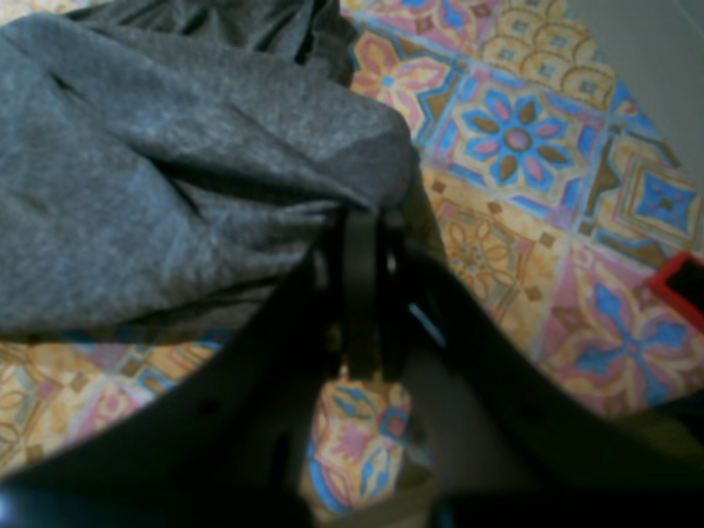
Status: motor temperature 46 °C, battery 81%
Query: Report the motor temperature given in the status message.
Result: 46 °C
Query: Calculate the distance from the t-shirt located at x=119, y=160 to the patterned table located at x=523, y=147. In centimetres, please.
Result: Around 21.8 cm
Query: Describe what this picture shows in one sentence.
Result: A dark gripper reaches toward a piece of grey fabric, possibly a garment, lying on a surface with a colourful tile pattern.
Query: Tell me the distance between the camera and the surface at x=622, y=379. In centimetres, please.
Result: Around 19.1 cm
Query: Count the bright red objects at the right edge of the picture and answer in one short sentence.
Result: There is one bright red object at the right edge.
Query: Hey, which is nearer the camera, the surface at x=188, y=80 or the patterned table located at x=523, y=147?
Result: The surface at x=188, y=80
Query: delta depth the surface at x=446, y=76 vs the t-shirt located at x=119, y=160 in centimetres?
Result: Around 8.3 cm
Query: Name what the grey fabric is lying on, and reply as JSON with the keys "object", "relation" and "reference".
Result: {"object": "grey fabric", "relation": "on", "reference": "colourful tile-patterned surface"}
